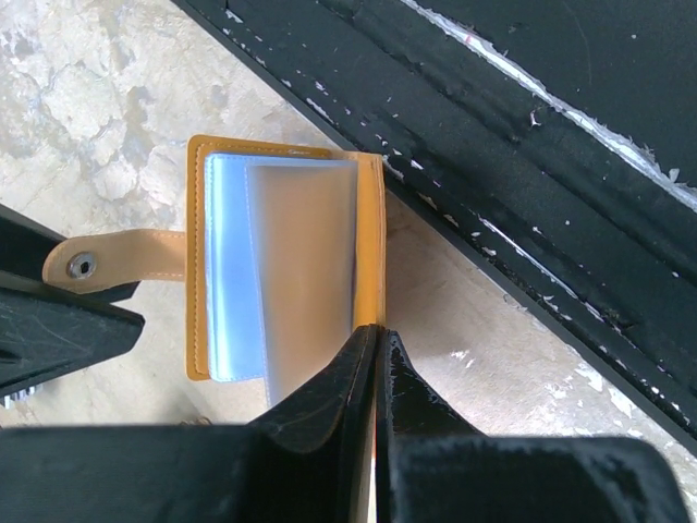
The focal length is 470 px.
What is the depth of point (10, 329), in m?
0.144
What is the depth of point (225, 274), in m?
0.171
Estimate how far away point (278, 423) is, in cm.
7.7
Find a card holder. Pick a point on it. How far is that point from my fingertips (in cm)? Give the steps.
Where the fingertips would meet: at (378, 342), depth ≈ 14.8 cm
Card holder: at (106, 260), depth ≈ 17.0 cm
Forward = object depth - fingertip depth = 17.0 - 14.8 = 2.2 cm
Right of the fingertips ≈ -10.1 cm
Down from the fingertips ≈ -2.6 cm
Total distance = sqrt(forward^2 + right^2 + down^2) = sqrt(2.2^2 + (-10.1)^2 + (-2.6)^2) = 10.7 cm
